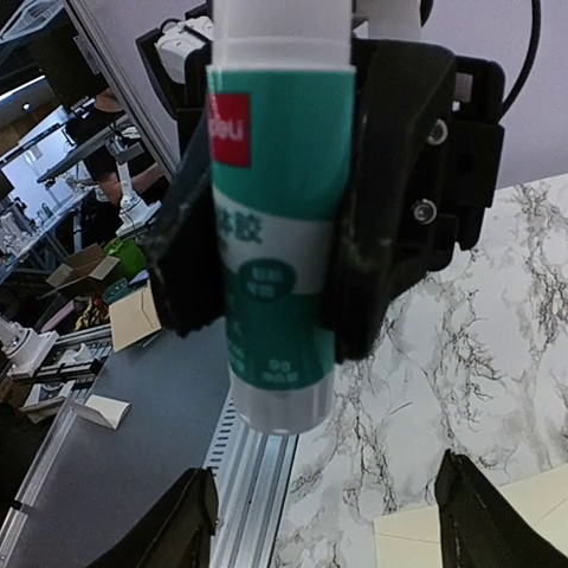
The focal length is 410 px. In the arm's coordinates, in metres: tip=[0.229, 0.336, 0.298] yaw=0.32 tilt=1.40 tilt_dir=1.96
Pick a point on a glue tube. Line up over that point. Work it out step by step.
Glue tube: pixel (279, 73)
Spot straight below the gripper: (317, 488)
Offset right in the picture ≈ 0.029 m (measured parallel to the ground, though from here the point appears left of the landing spot)
Offset up in the picture ≈ 0.002 m
Picture right, in the arm's axes = (cos(yaw), sin(yaw)) = (cos(0.32), sin(0.32)) = (0.949, 0.315)
Picture up, in the arm's axes = (-sin(yaw), cos(yaw)) = (-0.315, 0.949)
Move = offset right × picture right + offset up × picture up = 0.029 × (0.949, 0.315) + 0.002 × (-0.315, 0.949) = (0.027, 0.011) m
Target = tip + move = (0.229, 0.336) + (0.027, 0.011) = (0.256, 0.347) m
Distance to move = √(0.027² + 0.011²) = 0.029 m
Lined up before the move (within 0.02 m)? 0.029 ≥ 0.02, so no
